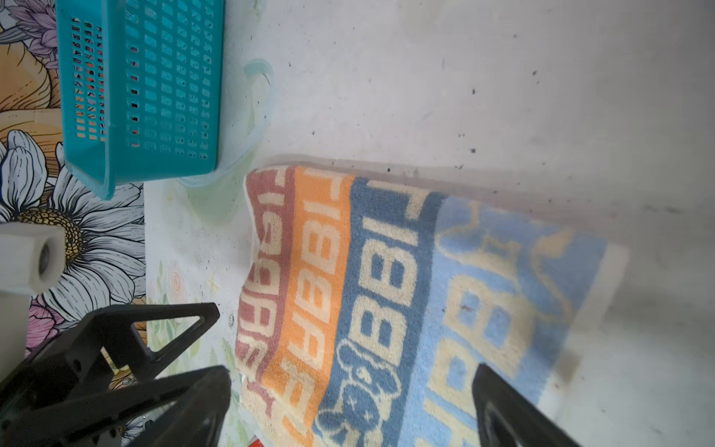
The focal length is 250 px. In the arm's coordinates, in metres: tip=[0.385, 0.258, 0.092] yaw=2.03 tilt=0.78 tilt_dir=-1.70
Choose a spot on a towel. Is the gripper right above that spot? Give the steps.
Towel: at (386, 309)
Going straight down, the gripper lands at: (422, 321)
Gap right in the picture: about -0.024 m
Gap up in the picture: about 0.002 m
Picture right, in the arm's axes = (cos(yaw), sin(yaw)) = (cos(2.03), sin(2.03)) = (-0.443, 0.896)
Picture up, in the arm's axes = (-sin(yaw), cos(yaw)) = (-0.896, -0.443)
Move = gap right * picture right + gap up * picture up = -0.024 * (-0.443, 0.896) + 0.002 * (-0.896, -0.443) = (0.009, -0.022) m
Target = tip + move = (0.385, 0.258) + (0.009, -0.022) = (0.394, 0.236) m
Distance to move = sqrt(0.009^2 + (-0.022)^2) = 0.024 m
Lined up (within 0.02 m)? 0.024 >= 0.02, so no
